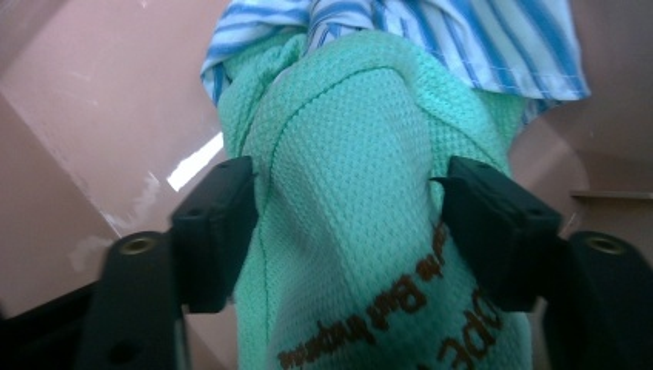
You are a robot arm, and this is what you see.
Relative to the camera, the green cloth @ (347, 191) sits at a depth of 7.6 cm.
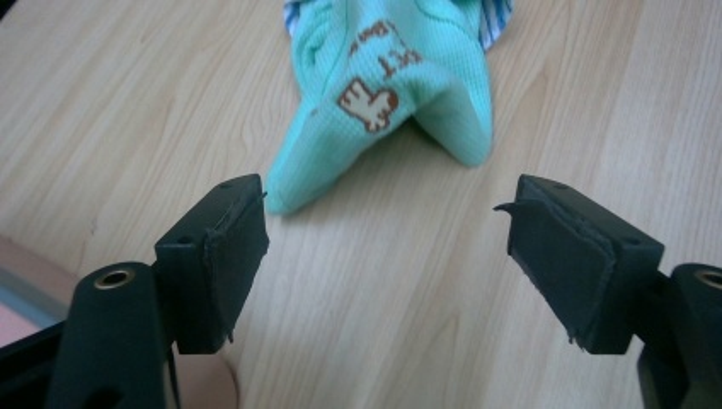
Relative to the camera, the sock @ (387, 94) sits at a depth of 15.3 cm.
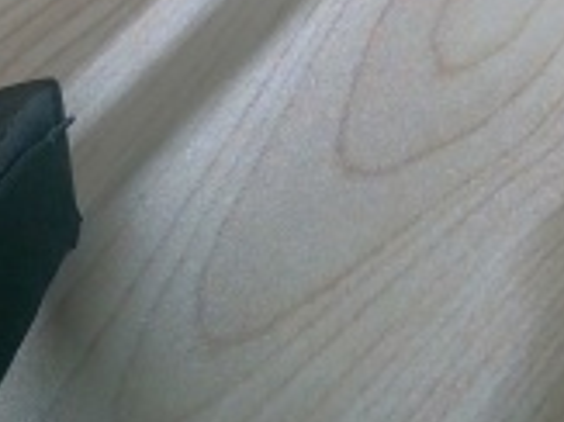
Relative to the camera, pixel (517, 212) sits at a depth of 10.4 cm.
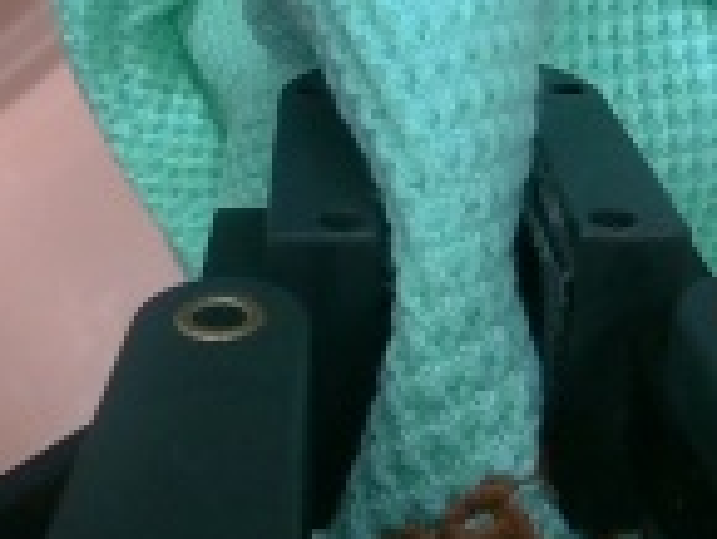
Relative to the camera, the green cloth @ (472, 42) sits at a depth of 8.2 cm.
